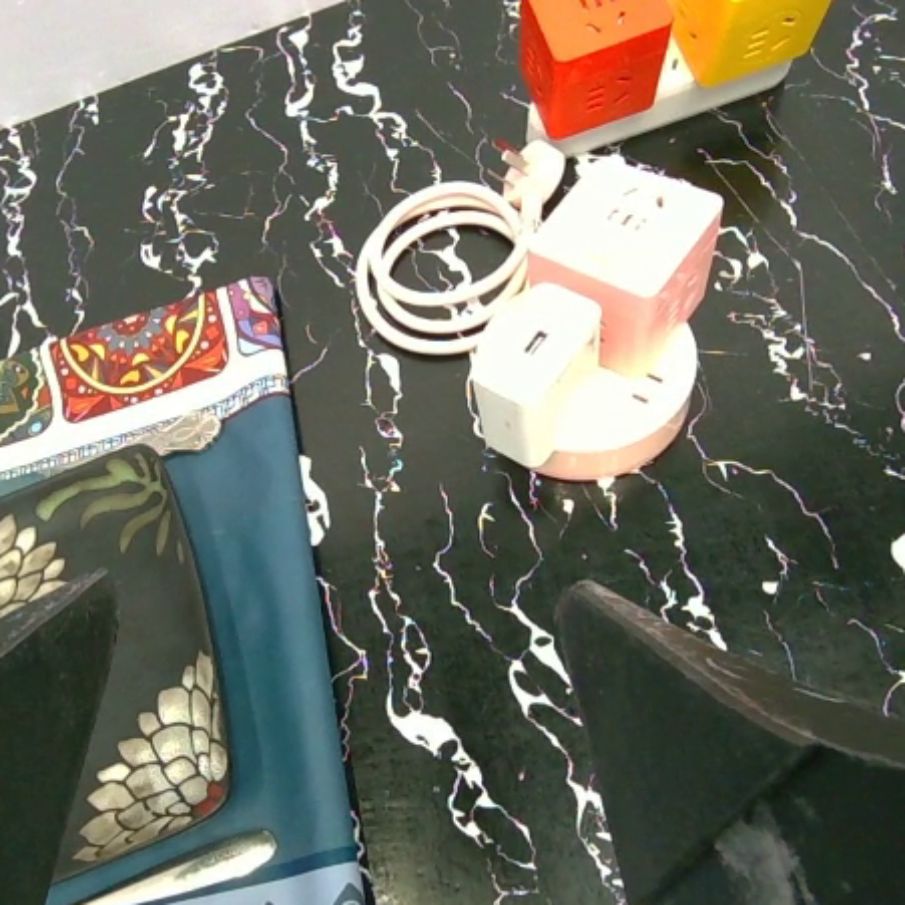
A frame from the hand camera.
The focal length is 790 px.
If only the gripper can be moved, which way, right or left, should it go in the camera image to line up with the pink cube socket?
right
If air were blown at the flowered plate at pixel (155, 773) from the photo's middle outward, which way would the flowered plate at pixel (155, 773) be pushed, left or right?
left
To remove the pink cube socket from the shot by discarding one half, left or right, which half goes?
right
